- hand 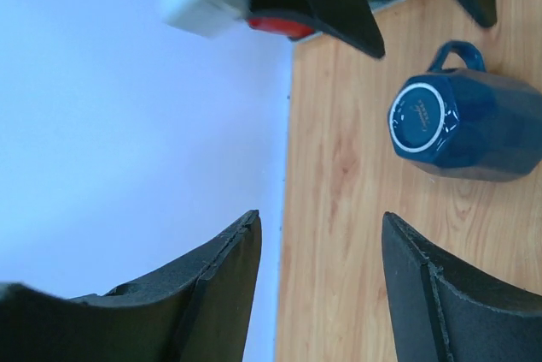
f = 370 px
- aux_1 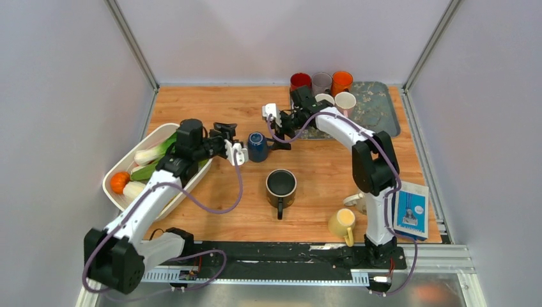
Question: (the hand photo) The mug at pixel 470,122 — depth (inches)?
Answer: 9.1 inches

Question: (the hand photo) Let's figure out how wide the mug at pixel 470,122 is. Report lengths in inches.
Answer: 3.4 inches

